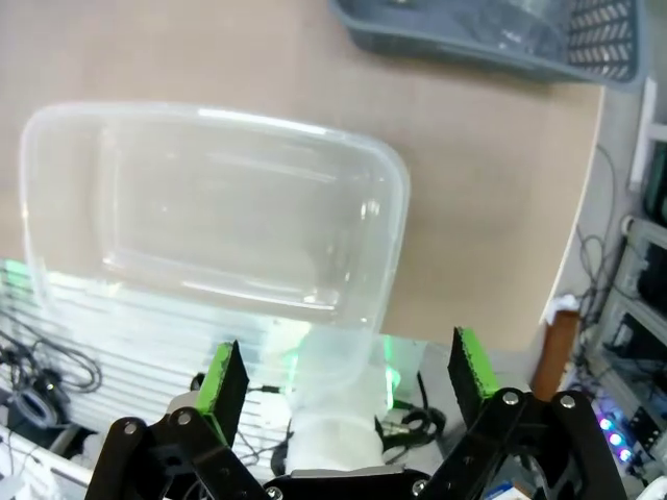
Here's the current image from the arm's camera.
Looking at this photo, what's the depth of point (492, 165)?
About 13.0 inches.
How far is the grey basket at (490, 25) away from point (105, 106)?
About 15.2 inches.
Need the farther of the grey basket at (490, 25) and the empty tub at (210, 208) from the camera.
The empty tub.
Taking depth into account, what's the distance between point (34, 173) and the empty tub at (210, 208)?
About 9.7 inches.
